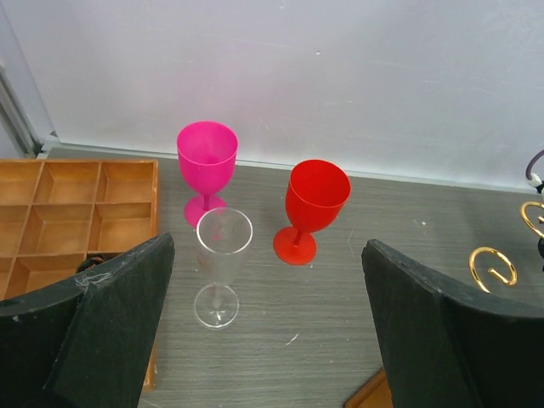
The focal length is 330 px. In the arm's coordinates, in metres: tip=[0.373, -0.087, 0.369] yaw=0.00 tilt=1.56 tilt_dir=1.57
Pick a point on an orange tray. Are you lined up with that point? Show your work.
Orange tray: at (76, 204)
Spot straight below the gripper: (219, 390)
Gap right in the image ≈ -0.238 m
Gap up in the image ≈ 0.228 m
Image right, in the arm's axes = (cos(yaw), sin(yaw)) = (cos(0.00), sin(0.00)) = (1.000, 0.000)
Image up, in the arm's axes = (-sin(yaw), cos(yaw)) = (0.000, 1.000)
Move = gap right · image right + gap up · image up = -0.238 · (1.000, 0.000) + 0.228 · (0.000, 1.000) = (-0.238, 0.228) m
Target = tip + move = (0.373, -0.087) + (-0.238, 0.228) = (0.135, 0.141) m
Distance to move = √((-0.238)² + 0.228²) = 0.330 m
Lined up (within 0.02 m)? 0.330 ≥ 0.02, so no
